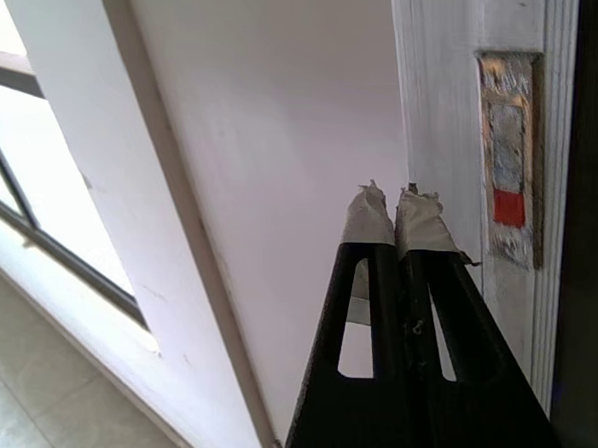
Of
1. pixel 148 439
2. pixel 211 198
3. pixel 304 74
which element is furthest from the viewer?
pixel 148 439

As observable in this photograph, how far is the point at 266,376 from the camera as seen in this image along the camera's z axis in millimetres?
1045

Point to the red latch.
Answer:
(509,206)

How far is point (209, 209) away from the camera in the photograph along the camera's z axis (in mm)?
849

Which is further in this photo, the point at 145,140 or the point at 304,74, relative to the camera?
the point at 145,140

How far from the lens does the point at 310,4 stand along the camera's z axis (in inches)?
20.19

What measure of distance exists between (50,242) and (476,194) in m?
1.994

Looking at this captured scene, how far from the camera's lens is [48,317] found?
2.438m

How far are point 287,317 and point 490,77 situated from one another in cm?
68.2

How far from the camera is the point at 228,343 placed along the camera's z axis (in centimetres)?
105.0

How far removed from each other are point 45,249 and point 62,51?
124.4cm

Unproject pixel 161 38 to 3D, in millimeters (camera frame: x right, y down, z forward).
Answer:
(-172, -234, 706)

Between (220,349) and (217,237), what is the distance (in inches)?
11.86

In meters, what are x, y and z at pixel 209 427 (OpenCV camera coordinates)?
(-0.226, 0.516, 1.405)

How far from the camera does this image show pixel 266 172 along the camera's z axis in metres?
0.694

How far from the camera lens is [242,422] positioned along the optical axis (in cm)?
120.7

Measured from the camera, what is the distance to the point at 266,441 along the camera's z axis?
120.3cm

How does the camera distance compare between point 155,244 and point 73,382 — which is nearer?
point 155,244
